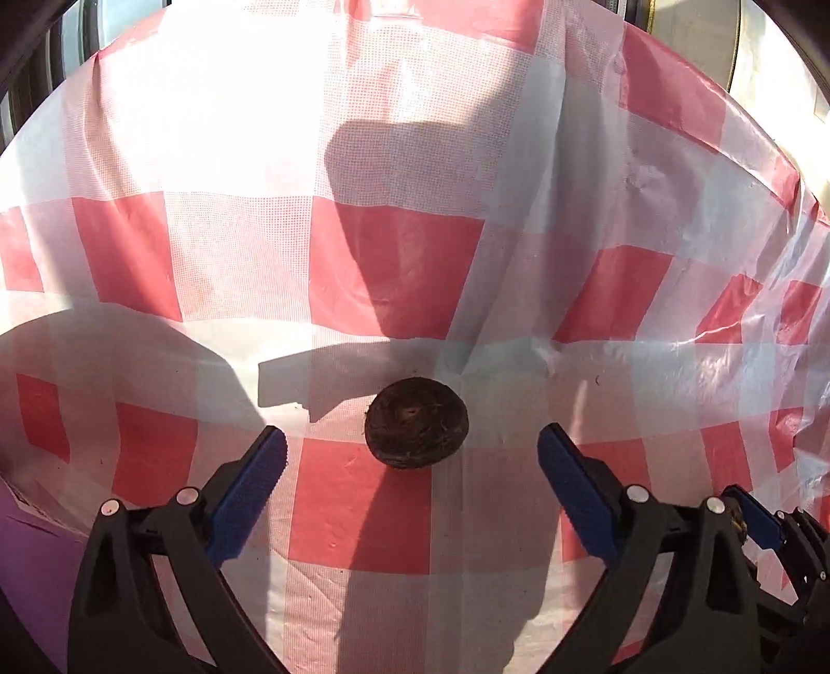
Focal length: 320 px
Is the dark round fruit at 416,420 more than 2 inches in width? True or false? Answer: False.
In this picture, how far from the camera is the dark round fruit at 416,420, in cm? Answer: 11.2 centimetres.
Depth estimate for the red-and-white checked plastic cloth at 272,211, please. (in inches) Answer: 3.3 inches.
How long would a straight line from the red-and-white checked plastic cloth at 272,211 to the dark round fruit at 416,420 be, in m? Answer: 0.084 metres.
